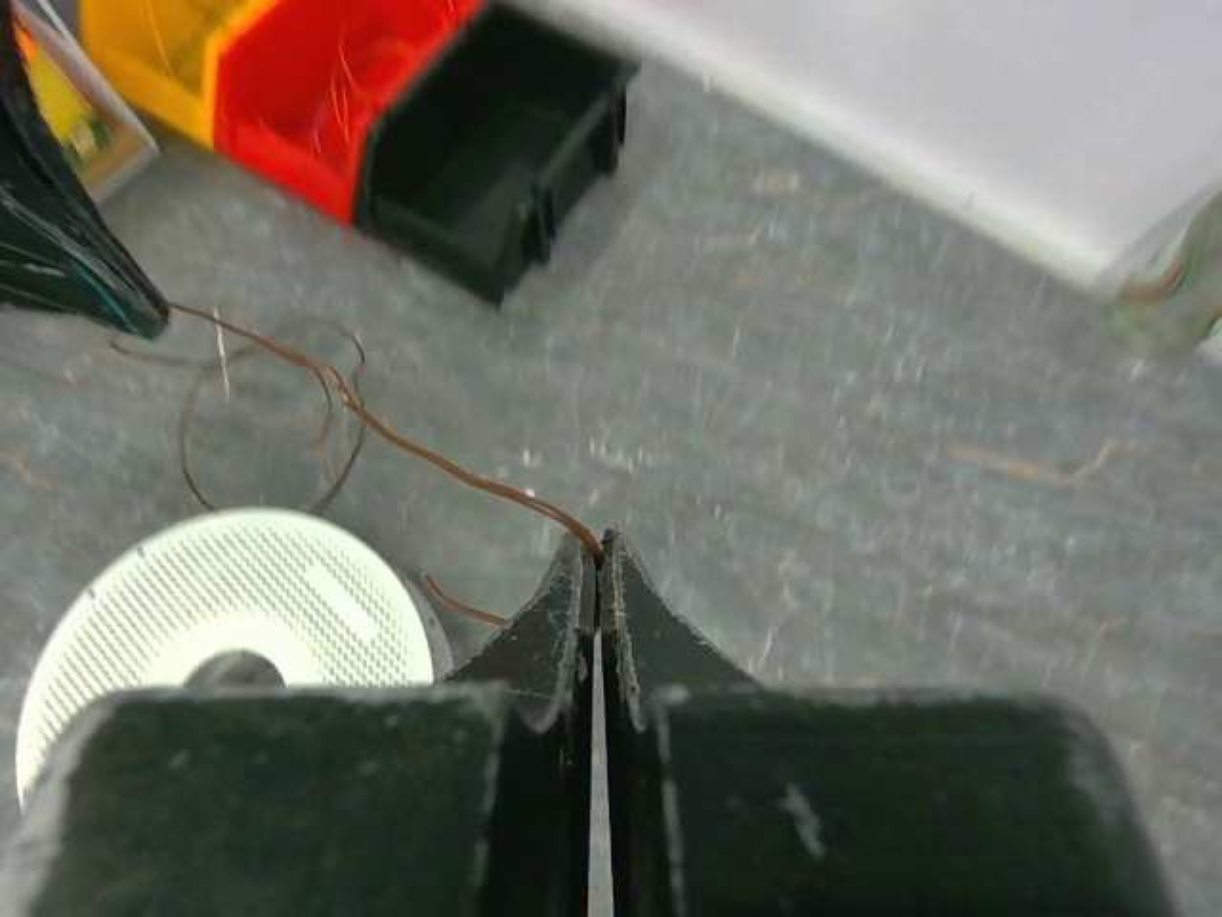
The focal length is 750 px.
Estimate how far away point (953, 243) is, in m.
0.537
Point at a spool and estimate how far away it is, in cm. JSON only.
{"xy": [239, 597], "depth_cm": 37.8}
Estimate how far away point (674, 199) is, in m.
0.544
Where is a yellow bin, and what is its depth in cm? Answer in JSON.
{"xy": [159, 48], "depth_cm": 55.8}
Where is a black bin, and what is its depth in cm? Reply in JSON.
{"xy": [485, 153], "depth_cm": 55.3}
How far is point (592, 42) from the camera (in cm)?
48.7
